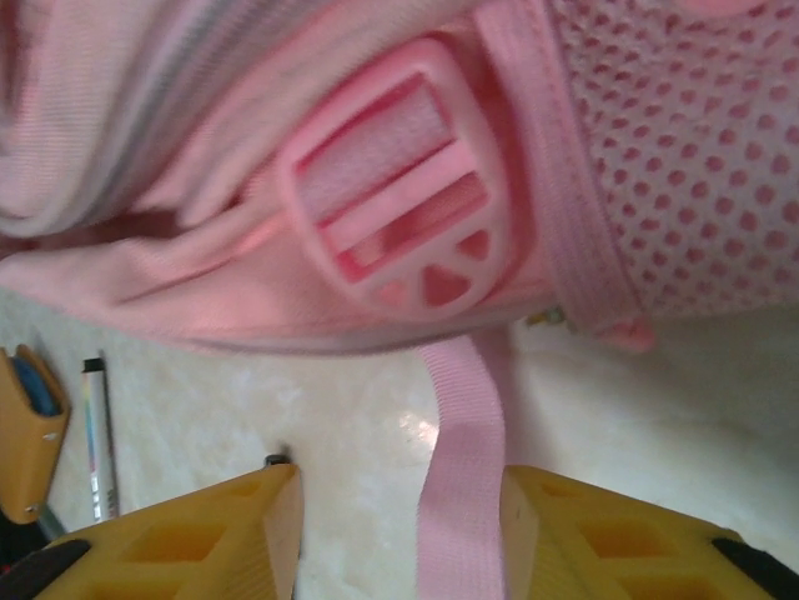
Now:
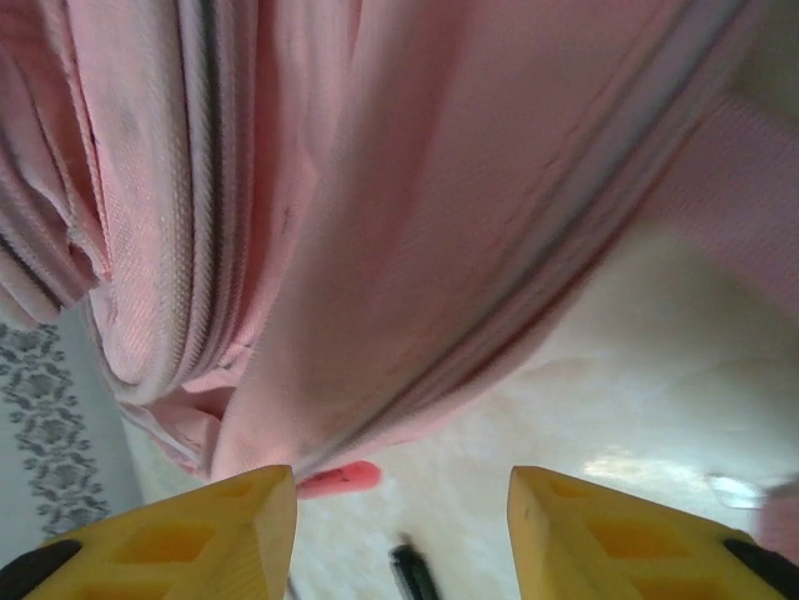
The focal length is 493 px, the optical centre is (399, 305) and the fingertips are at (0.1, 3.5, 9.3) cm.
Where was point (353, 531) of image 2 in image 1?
[224, 422]
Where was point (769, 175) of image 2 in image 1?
out of view
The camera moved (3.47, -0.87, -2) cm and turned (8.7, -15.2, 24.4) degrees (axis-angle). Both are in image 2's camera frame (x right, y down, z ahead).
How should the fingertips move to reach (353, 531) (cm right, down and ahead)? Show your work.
Match in image 1: (224, 422)
Lens distortion: small
With the camera's turn undone = (224, 422) rotated by (-8.7, 15.2, -24.4) degrees = (432, 532)
Shift in x = 432 - 353 = 79 px
Pixels from centre = 432 - 399 = 33 px
Depth = (focal length * move right - pixels from centre * move ahead) / shift = (493 * 3.47 - 33 * (-2)) / 79 = (1710.71 - (-66)) / 79 = 1776.71 / 79 = 22.5 cm
Right of the camera = (x - centre x) * depth / focal length = (353 - 399) * 22.5 / 493 = -2.1 cm
Down from the camera = (y - centre y) * depth / focal length = (531 - 305) * 22.5 / 493 = 10.3 cm
From the fingertips = (right, down, depth) - fingertips = (-2.1, 10.3, 22.5) - (0.1, 3.5, 9.3) = (-2.2, 6.8, 13.2) cm
Between the fingers? no
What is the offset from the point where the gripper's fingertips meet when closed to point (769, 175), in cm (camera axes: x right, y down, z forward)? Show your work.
Match in image 1: out of view, so can't triangulate
Estimated depth: about 8.8 cm
Right of the camera = (x - centre x) * depth / focal length = (769 - 399) * 8.8 / 493 = 6.6 cm
Down from the camera = (y - centre y) * depth / focal length = (175 - 305) * 8.8 / 493 = -2.3 cm
From the fingertips = (right, down, depth) - fingertips = (6.6, -2.3, 8.8) - (0.1, 3.5, 9.3) = (6.5, -5.8, -0.5) cm
Between the fingers? no
